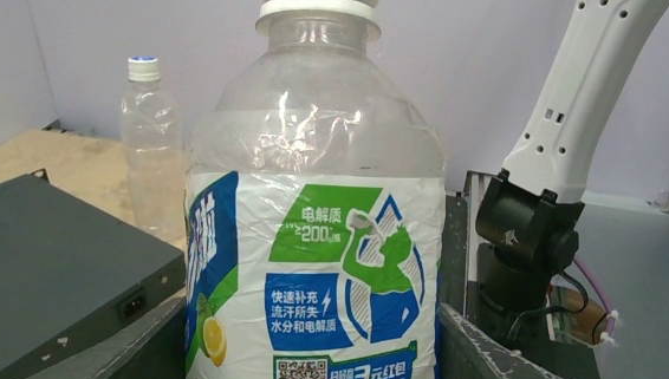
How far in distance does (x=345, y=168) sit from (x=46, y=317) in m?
0.436

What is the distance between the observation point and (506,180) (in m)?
0.464

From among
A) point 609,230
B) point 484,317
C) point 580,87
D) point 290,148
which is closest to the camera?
point 290,148

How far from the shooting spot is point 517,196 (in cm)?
45.8

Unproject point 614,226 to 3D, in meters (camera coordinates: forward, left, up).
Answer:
(0.691, -0.383, -0.050)

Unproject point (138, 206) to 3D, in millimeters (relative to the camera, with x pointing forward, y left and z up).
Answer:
(608, 233, -20)

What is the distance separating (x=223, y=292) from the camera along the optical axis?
0.355ft

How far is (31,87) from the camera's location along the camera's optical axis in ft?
2.876

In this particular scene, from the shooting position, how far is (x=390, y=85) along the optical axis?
0.125m

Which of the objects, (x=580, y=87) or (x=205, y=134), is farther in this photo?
(x=580, y=87)

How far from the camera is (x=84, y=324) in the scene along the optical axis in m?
0.444

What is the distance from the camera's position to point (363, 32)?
0.424 feet

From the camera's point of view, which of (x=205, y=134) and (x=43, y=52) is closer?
(x=205, y=134)

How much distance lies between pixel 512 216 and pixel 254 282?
1.299ft

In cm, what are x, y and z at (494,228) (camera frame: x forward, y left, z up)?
(47.4, -15.0, -3.7)

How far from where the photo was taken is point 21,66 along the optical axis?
2.786 feet

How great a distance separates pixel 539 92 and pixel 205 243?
2.305ft

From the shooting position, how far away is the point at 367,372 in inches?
4.31

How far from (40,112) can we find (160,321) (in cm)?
93.0

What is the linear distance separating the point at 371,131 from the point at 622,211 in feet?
2.422

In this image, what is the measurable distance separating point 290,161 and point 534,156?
1.258 feet

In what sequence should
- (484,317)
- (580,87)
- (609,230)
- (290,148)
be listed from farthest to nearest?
(609,230), (484,317), (580,87), (290,148)

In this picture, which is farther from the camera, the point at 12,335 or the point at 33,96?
the point at 33,96
